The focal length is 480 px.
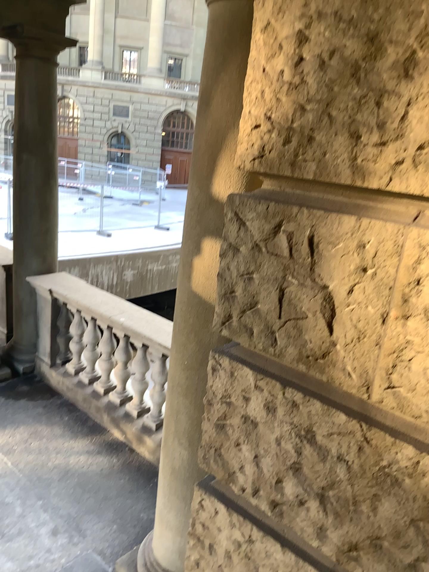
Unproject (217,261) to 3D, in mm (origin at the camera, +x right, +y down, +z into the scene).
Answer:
(12, -71, 1849)

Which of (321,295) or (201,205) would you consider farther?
(201,205)

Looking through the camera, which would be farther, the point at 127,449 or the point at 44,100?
the point at 44,100

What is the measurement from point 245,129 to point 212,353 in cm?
71

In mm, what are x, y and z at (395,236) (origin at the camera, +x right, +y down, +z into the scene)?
(416, -98, 1087)

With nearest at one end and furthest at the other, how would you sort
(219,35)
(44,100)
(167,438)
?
(219,35) < (167,438) < (44,100)

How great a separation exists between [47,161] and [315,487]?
3909 millimetres

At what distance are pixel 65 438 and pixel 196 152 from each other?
2.76m

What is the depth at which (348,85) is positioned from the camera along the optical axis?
3.67 feet

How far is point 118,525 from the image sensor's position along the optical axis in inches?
117

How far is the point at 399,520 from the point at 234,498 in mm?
608

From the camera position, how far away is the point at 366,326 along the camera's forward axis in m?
1.17

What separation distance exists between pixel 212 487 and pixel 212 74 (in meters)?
1.56

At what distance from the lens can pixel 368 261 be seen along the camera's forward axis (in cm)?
114

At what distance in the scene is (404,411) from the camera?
114 centimetres

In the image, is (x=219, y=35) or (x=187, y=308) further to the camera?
(x=187, y=308)

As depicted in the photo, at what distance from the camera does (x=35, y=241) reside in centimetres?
457

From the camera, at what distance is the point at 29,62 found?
162 inches

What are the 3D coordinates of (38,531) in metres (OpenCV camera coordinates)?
(-1.06, 1.52, 2.87)

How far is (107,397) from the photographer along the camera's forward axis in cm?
407

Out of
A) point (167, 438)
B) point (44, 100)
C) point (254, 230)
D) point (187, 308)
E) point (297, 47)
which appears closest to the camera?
point (297, 47)

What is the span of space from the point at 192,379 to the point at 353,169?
1.34 m

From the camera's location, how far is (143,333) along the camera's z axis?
11.6ft
